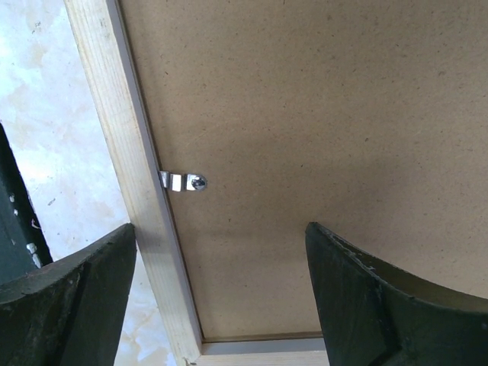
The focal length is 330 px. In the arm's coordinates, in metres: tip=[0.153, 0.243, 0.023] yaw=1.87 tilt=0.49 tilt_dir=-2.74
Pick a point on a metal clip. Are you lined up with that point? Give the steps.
Metal clip: at (175, 182)
Going straight down, the gripper lands at: (223, 223)
Gap right in the image ~ -0.021 m
Gap up in the image ~ 0.021 m
Image right, in the arm's axes = (cos(yaw), sin(yaw)) = (cos(1.87), sin(1.87)) = (-0.295, 0.956)
Image up, in the arm's axes = (-sin(yaw), cos(yaw)) = (-0.956, -0.295)
Move = gap right * image right + gap up * image up = -0.021 * (-0.295, 0.956) + 0.021 * (-0.956, -0.295) = (-0.014, -0.026) m
New position = tip + move = (0.153, 0.243) + (-0.014, -0.026) = (0.139, 0.217) m
Distance to move = sqrt((-0.014)**2 + (-0.026)**2) = 0.030 m
Lined up (within 0.02 m)? 0.030 >= 0.02, so no
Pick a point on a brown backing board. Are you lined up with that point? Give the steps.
Brown backing board: at (355, 113)
Going straight down, the gripper lands at: (223, 223)
Gap right in the image ~ 0.053 m
Gap up in the image ~ 0.053 m
Image right, in the arm's axes = (cos(yaw), sin(yaw)) = (cos(1.87), sin(1.87)) = (-0.295, 0.956)
Image up, in the arm's axes = (-sin(yaw), cos(yaw)) = (-0.956, -0.295)
Move = gap right * image right + gap up * image up = 0.053 * (-0.295, 0.956) + 0.053 * (-0.956, -0.295) = (-0.066, 0.035) m
New position = tip + move = (0.153, 0.243) + (-0.066, 0.035) = (0.087, 0.278) m
Distance to move = sqrt((-0.066)**2 + 0.035**2) = 0.075 m
Lined up (within 0.02 m)? 0.075 >= 0.02, so no
